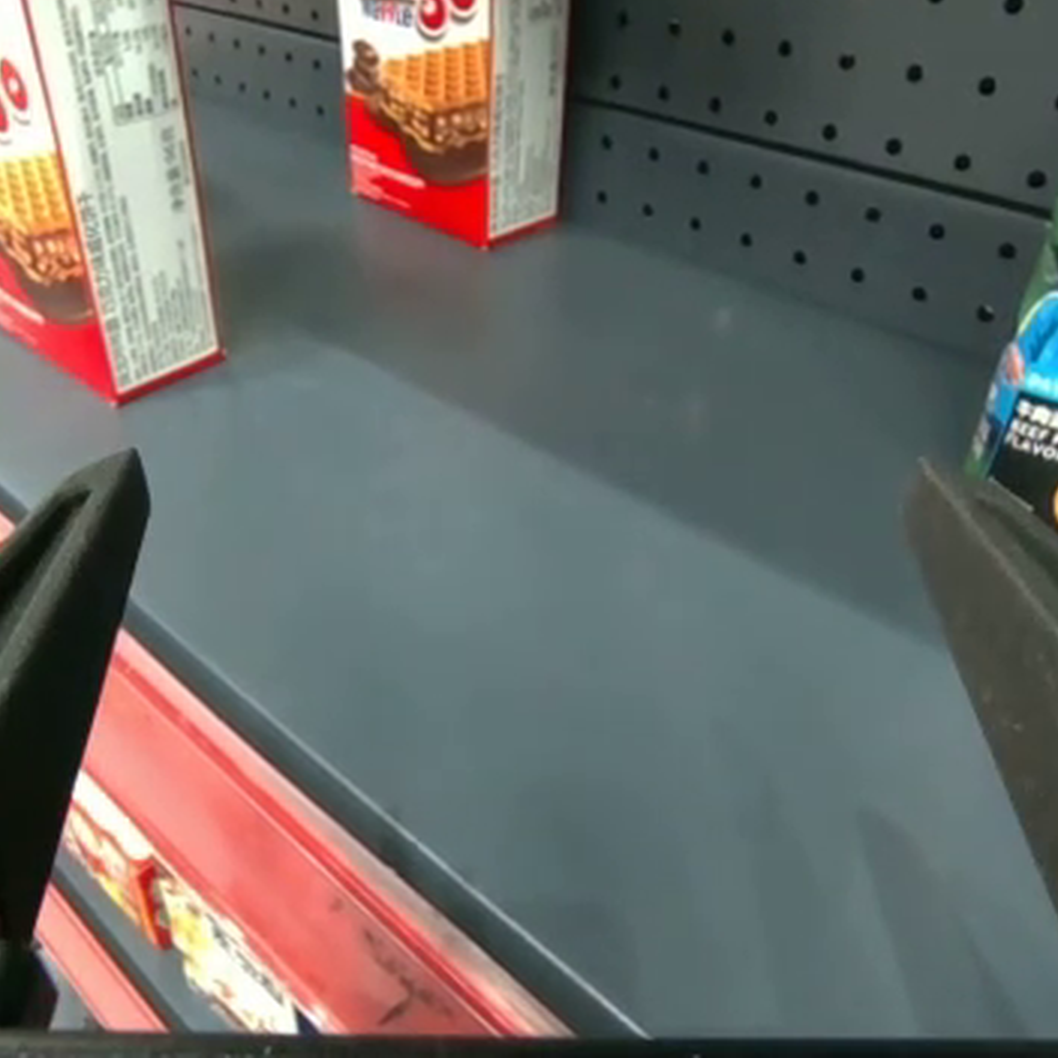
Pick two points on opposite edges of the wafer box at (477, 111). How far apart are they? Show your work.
True span ~ 8.1 cm
Edge pixels: (347, 111), (560, 111)
Apparent span = 560 - 347 = 213 px
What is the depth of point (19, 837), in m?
0.084
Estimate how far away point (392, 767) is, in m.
0.185
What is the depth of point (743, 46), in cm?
32.0
